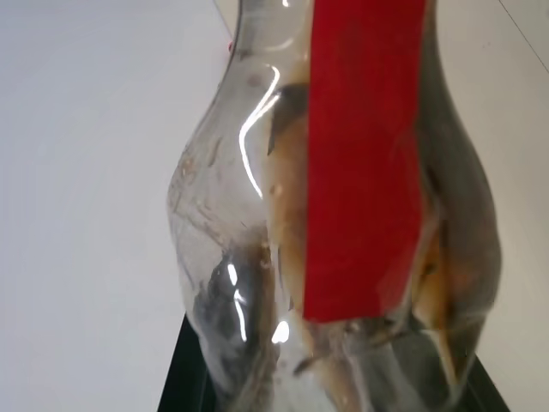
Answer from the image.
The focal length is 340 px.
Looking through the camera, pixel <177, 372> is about 2.7 in away.
